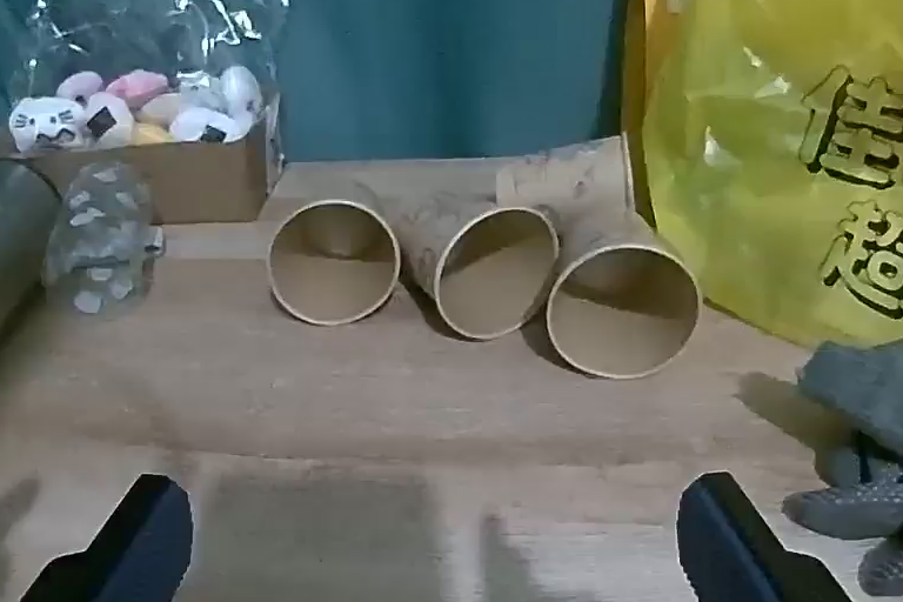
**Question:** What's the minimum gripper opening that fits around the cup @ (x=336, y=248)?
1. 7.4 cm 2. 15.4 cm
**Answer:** 1.

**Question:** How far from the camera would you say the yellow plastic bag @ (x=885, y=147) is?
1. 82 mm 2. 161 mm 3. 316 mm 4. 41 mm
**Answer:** 3.

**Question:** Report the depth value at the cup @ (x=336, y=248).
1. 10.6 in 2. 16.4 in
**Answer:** 2.

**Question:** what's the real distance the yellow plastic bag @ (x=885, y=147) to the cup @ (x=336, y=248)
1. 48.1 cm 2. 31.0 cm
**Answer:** 2.

